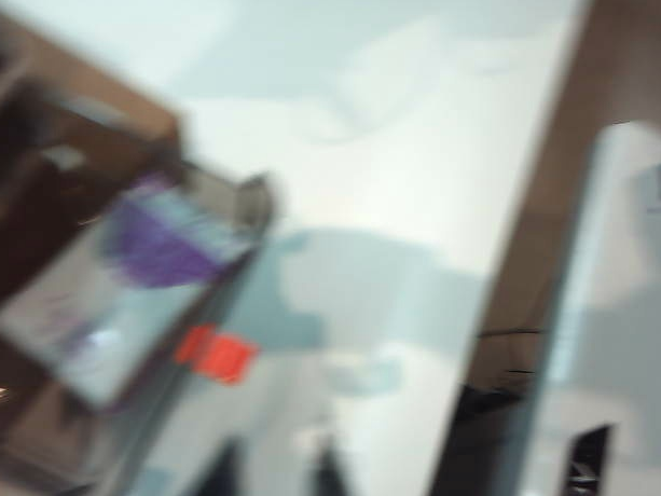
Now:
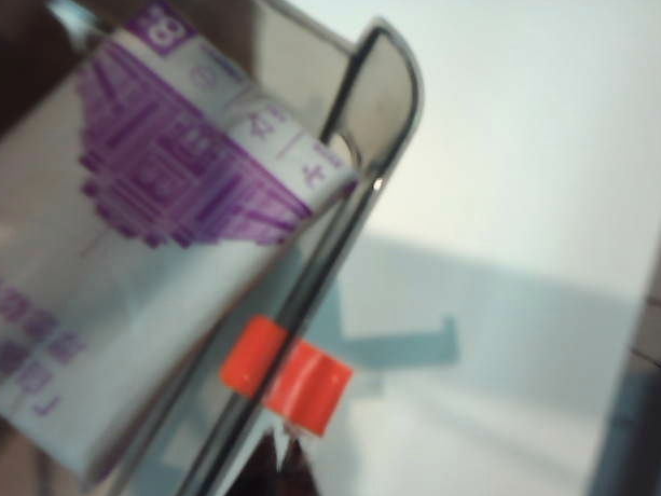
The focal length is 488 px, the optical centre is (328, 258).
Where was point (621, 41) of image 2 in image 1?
[452, 123]
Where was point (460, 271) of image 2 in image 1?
[338, 295]
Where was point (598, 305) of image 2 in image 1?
[445, 313]
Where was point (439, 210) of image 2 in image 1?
[320, 253]
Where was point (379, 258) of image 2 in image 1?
[276, 290]
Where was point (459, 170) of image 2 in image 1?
[334, 224]
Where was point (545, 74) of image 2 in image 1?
[395, 152]
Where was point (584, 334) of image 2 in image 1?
[435, 335]
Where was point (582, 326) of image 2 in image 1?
[433, 329]
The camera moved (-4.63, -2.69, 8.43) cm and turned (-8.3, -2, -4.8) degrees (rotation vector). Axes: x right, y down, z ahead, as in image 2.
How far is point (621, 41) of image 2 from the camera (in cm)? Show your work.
In image 1: (452, 123)
Lens distortion: small
Without the rotation = (452, 123) rotated by (8.3, 2, 4.8) degrees = (492, 54)
Disparity in x = 492 − 621 = -129 px
Pixels from centre = 492 − 328 = 164 px
Depth = (focal length × move right − pixels from centre × move ahead) / disparity = (488 × (-4.63) − 164 × 8.43) / (-129) = (-2259.44 − 1382.52) / (-129) = -3641.96 / (-129) = 28.2 cm
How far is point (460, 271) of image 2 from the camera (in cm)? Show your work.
In image 1: (338, 295)
Lens distortion: small
Without the rotation = (338, 295) rotated by (8.3, 2, 4.8) degrees = (355, 226)
Disparity in x = 355 − 460 = -105 px
Pixels from centre = 355 − 328 = 27 px
Depth = (focal length × move right − pixels from centre × move ahead) / disparity = (488 × (-4.63) − 27 × 8.43) / (-105) = (-2259.44 − 227.61) / (-105) = -2487.05 / (-105) = 23.7 cm
